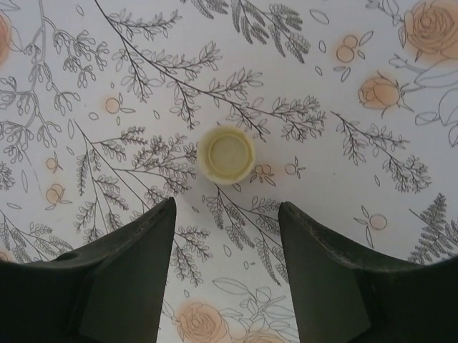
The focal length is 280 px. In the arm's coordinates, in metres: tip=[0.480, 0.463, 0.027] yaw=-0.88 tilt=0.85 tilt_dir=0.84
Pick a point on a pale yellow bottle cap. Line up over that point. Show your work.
Pale yellow bottle cap: at (226, 153)
Spot straight below the gripper: (229, 204)
Error right in the picture ≈ -0.002 m
Error up in the picture ≈ 0.028 m
Picture right, in the arm's axes = (cos(yaw), sin(yaw)) = (cos(-0.88), sin(-0.88)) = (0.637, -0.771)
Picture up, in the arm's axes = (-sin(yaw), cos(yaw)) = (0.771, 0.637)
Move = error right × picture right + error up × picture up = -0.002 × (0.637, -0.771) + 0.028 × (0.771, 0.637) = (0.020, 0.019) m
Goal = tip + move = (0.480, 0.463) + (0.020, 0.019) = (0.500, 0.482) m
Distance to move = √(0.020² + 0.019²) = 0.028 m
Lined up before moving (within 0.02 m)? 0.028 ≥ 0.02, so no
